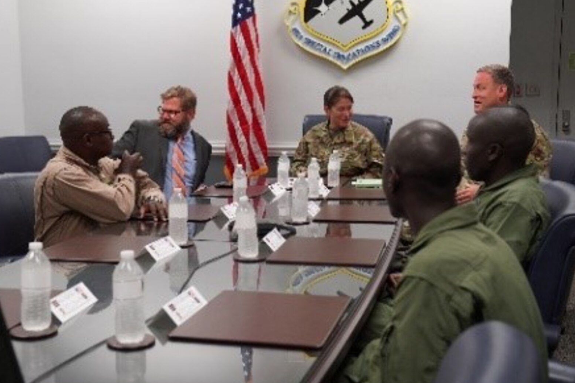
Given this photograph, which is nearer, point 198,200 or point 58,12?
point 198,200

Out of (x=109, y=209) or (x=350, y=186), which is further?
(x=350, y=186)

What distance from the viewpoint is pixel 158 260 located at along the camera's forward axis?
223cm

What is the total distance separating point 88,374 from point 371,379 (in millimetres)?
518

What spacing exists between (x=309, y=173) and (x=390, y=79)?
7.21ft

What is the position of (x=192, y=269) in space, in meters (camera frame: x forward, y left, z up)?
(2.10, 0.28, -0.23)

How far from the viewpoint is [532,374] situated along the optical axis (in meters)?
0.74

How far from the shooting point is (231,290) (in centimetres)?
182

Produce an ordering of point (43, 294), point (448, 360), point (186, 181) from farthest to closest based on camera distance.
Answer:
point (186, 181), point (43, 294), point (448, 360)

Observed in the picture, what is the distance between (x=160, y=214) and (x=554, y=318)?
5.12ft

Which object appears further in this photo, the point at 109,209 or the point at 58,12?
the point at 58,12

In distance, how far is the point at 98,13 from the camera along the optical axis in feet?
19.0

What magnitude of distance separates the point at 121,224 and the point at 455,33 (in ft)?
11.0

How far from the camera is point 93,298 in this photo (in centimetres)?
178

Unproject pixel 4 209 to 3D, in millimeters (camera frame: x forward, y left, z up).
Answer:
(3149, 1254, -82)

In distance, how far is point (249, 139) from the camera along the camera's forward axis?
5.47 m

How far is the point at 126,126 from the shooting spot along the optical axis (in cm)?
584

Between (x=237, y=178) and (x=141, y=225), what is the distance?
25.7 inches

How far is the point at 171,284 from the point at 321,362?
2.31 feet

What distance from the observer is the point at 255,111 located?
5.47 meters

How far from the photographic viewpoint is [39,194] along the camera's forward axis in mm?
2780

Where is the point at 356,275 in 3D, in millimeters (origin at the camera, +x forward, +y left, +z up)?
(2009, -195, -237)

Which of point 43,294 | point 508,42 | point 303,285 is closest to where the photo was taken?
point 43,294
